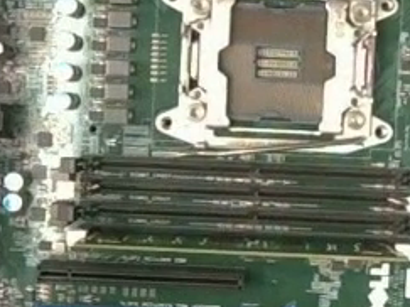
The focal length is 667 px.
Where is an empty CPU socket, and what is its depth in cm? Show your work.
Pixel: (275, 63)
Edge pixels: (181, 60), (374, 66)
Span in pixels = √((374 - 181)² + (66 - 60)²) = 193 px
True span ≈ 8.3 cm
Distance from the camera = focal length · true span / span in pixels = 667 · 8.3 / 193 = 28.7 cm
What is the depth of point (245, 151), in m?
0.292
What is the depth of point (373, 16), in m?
0.289
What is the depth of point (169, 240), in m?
0.294
